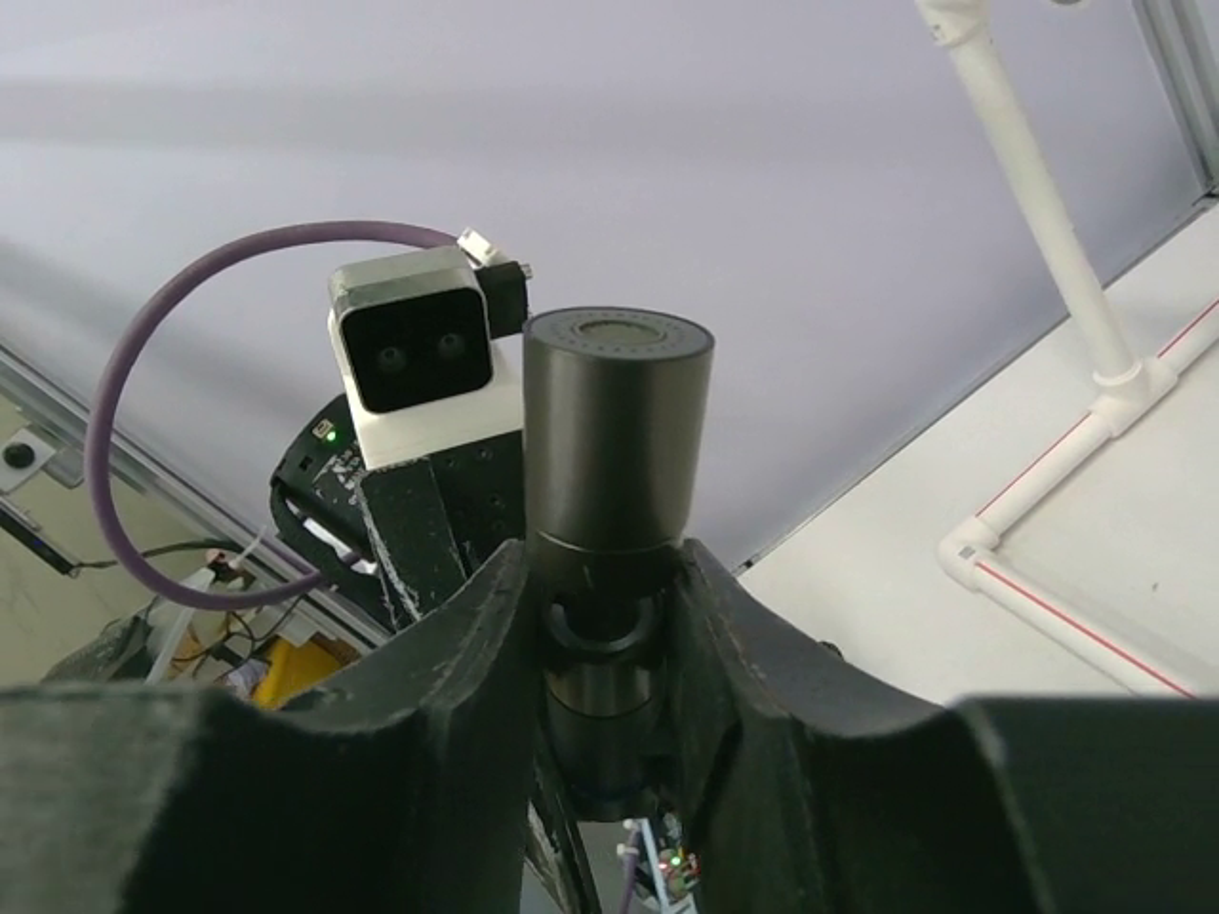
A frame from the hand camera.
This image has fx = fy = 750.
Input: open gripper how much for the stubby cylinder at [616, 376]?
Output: 2.6 centimeters
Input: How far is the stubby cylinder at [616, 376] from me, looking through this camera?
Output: 9.9 centimeters
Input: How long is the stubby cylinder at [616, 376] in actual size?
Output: 4.5 centimeters
